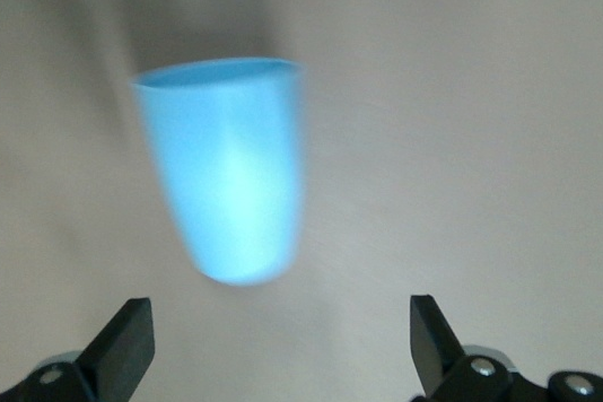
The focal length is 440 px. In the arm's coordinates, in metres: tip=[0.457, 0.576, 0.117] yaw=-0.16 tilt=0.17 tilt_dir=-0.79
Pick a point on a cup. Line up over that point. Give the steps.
Cup: pixel (226, 166)
Where the gripper would land: (271, 232)
Offset right in the image ≈ -0.021 m
Offset up in the image ≈ 0.040 m
Image right, in the arm's axes = (cos(yaw), sin(yaw)) = (cos(-0.16), sin(-0.16)) = (0.987, -0.159)
Image up, in the arm's axes = (-sin(yaw), cos(yaw)) = (0.159, 0.987)
Move = offset right × image right + offset up × image up = -0.021 × (0.987, -0.159) + 0.040 × (0.159, 0.987) = (-0.014, 0.043) m
Target = tip + move = (0.457, 0.576) + (-0.014, 0.043) = (0.443, 0.619) m
Distance to move = √((-0.014)² + 0.043²) = 0.045 m
Lined up to begin with (within 0.02 m)? 0.045 ≥ 0.02, so no
